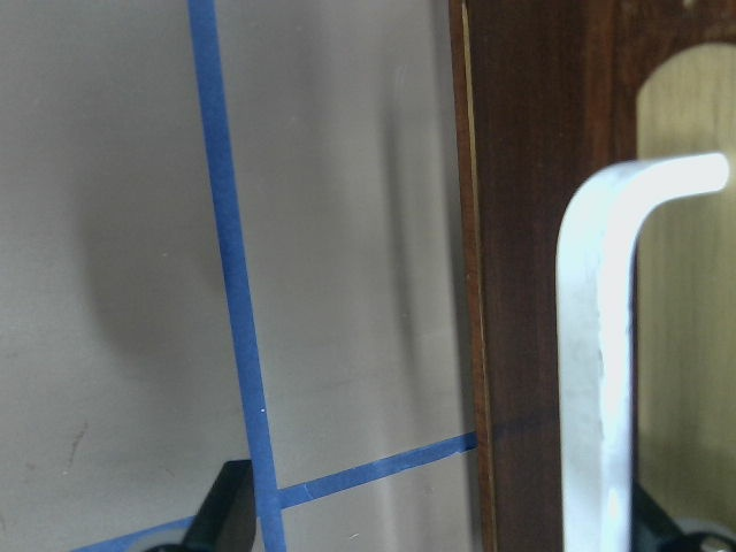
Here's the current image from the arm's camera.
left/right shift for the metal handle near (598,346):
4.1 cm to the right
